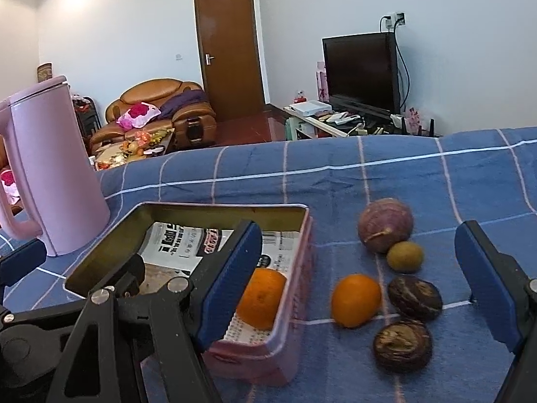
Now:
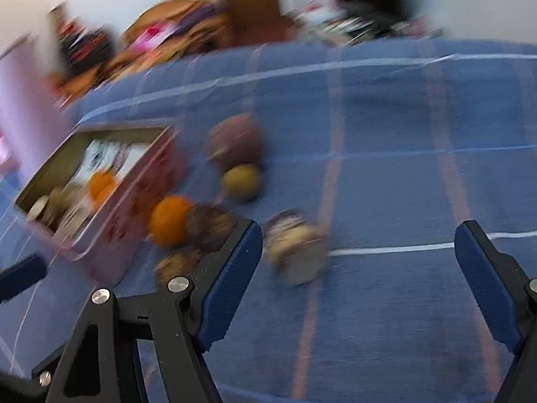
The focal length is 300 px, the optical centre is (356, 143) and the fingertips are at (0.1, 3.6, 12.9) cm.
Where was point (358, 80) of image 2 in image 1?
[463, 165]
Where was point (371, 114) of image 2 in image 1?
[479, 191]
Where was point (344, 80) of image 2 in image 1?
[452, 165]
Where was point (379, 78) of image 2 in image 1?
[479, 162]
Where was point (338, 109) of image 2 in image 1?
[454, 189]
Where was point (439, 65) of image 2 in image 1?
[519, 148]
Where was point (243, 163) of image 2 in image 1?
[403, 240]
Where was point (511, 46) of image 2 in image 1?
out of view
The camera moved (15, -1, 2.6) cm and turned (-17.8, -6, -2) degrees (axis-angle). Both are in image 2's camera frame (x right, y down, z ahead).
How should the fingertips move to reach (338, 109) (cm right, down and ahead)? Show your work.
Match in image 1: (454, 189)
Lens distortion: small
Corrected for the turn = (454, 189) rotated by (17.8, 6, 2) degrees = (490, 99)
Shift in x = 490 - 338 = 152 px
Pixels from centre = 490 - 356 = 134 px
Depth = (focal length * move right - pixels from centre * move ahead) / shift = (300 * 15 - 134 * 2.6) / 152 = (4500 - 348.4) / 152 = 4151.6 / 152 = 27.3 cm
Right of the camera = (x - centre x) * depth / focal length = (338 - 356) * 27.3 / 300 = -1.6 cm
Down from the camera = (y - centre y) * depth / focal length = (109 - 143) * 27.3 / 300 = -3.1 cm
From the fingertips = (right, down, depth) - fingertips = (-1.6, -3.1, 27.3) - (0.1, 3.6, 12.9) = (-1.7, -6.7, 14.4) cm
Between the fingers? no
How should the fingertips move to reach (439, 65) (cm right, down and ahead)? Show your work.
Match in image 1: (519, 148)
Lens distortion: too large to triangulate
Depth by eye ~ 25.8 cm
Right of the camera ~ 7.5 cm
Down from the camera ~ -7.1 cm
From the fingertips = (right, down, depth) - fingertips = (7.5, -7.1, 25.8) - (0.1, 3.6, 12.9) = (7.4, -10.7, 12.9) cm
Between the fingers? no
